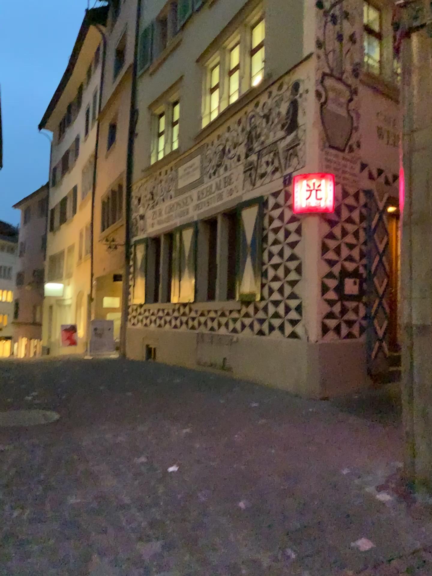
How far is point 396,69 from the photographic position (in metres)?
3.52

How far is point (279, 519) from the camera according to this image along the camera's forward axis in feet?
9.18

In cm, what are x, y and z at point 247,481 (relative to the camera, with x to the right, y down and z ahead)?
(23, 139, 332)

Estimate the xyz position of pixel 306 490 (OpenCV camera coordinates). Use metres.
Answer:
(0.61, 1.39, 3.18)

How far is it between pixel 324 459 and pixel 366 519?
93 cm

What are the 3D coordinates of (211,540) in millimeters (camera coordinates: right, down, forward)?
(-19, 1386, 2557)

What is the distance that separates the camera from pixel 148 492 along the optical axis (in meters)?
3.10

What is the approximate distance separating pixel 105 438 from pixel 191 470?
995 millimetres

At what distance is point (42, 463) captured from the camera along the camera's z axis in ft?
11.5

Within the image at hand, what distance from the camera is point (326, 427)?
4.51 metres

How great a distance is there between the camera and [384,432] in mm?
4336

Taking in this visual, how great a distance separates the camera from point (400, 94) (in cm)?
351

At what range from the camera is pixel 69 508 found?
2.83 meters

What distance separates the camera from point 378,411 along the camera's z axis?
16.2 ft
